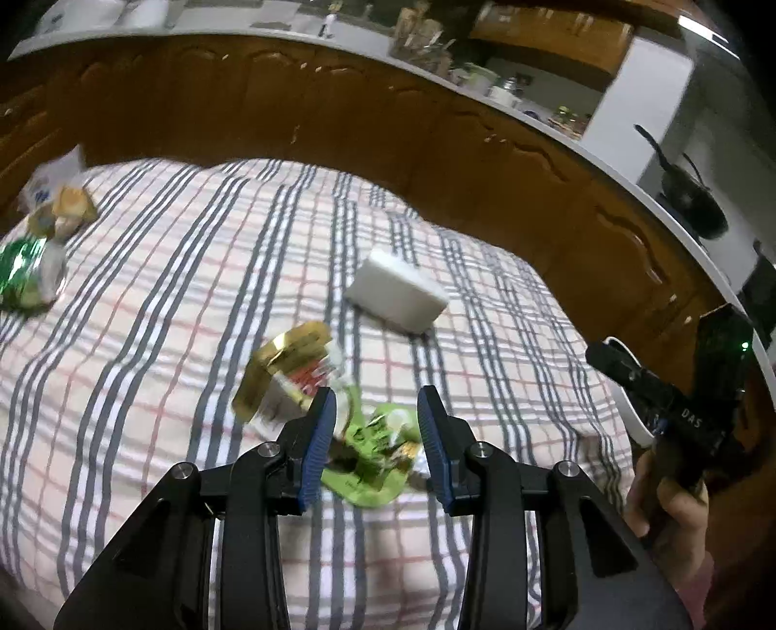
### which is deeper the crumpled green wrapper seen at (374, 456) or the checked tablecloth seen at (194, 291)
Looks like the checked tablecloth.

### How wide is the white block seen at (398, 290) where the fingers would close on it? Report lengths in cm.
Probably around 5.7 cm.

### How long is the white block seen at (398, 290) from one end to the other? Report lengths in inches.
I'd put the white block seen at (398, 290) at 3.2 in.

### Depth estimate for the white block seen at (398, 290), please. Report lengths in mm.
248 mm or so.

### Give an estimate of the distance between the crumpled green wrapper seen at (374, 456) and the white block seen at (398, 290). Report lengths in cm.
approx 13.6 cm

